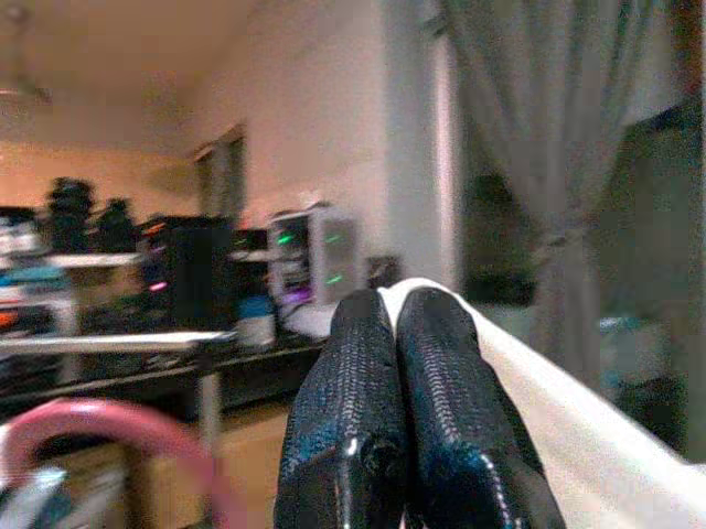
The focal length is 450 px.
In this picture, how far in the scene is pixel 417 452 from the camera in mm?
60

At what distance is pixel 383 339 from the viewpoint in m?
0.073

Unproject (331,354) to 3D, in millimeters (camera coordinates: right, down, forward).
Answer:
(-3, 15, 70)

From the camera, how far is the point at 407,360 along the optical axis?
0.234ft

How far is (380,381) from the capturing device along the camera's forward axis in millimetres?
63

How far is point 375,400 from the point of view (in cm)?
6.0

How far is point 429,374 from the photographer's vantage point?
6.5 cm

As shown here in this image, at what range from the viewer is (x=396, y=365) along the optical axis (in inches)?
2.83

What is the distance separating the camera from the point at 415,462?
0.060m

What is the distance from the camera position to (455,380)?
63 millimetres
